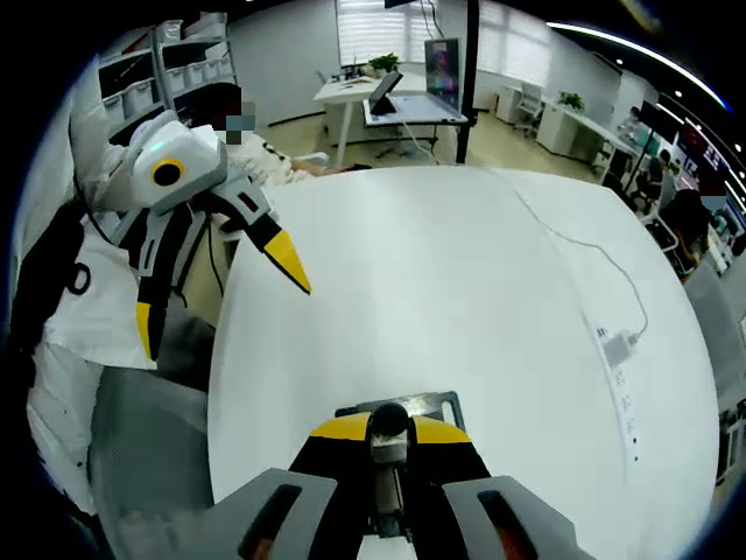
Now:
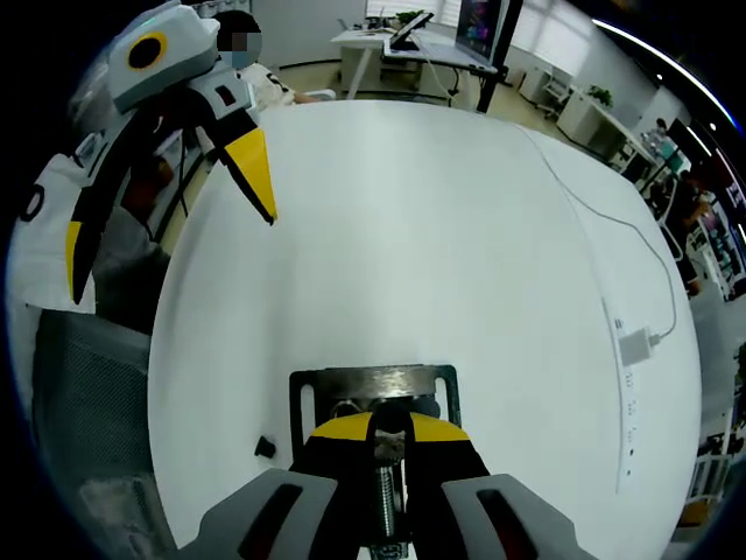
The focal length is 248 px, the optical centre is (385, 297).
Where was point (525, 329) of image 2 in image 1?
[510, 355]
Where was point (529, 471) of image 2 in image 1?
[531, 468]
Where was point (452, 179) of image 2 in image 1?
[440, 239]
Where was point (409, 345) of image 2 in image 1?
[418, 380]
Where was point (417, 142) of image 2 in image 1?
[408, 209]
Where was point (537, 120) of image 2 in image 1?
[518, 140]
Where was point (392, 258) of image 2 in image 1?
[398, 315]
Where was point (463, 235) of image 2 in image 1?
[452, 288]
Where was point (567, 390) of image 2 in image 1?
[555, 398]
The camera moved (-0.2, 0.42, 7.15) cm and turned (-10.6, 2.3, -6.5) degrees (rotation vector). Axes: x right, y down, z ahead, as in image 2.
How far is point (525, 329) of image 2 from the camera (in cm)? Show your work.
Match in image 1: (510, 355)
Lens distortion: too large to triangulate
Depth ~ 22.2 cm
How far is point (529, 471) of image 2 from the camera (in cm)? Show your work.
Match in image 1: (531, 468)
Lens distortion: too large to triangulate
Depth ~ 16.5 cm
